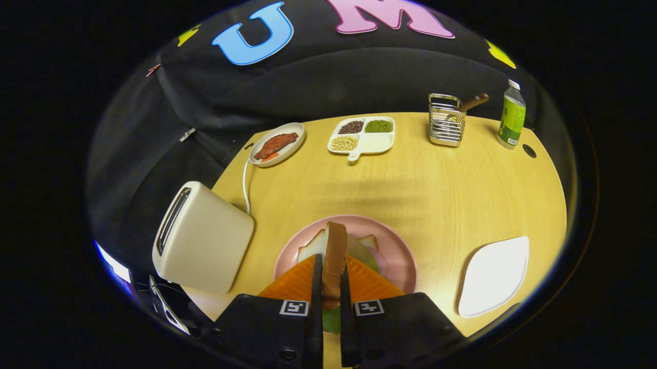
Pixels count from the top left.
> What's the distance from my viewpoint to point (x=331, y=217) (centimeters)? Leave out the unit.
25.1
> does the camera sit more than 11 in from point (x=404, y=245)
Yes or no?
No.
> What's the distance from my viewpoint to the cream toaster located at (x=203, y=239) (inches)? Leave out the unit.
8.4
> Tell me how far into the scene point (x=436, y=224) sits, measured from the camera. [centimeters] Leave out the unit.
21.8
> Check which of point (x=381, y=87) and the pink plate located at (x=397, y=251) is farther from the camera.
point (x=381, y=87)
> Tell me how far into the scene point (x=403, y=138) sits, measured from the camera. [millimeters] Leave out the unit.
364
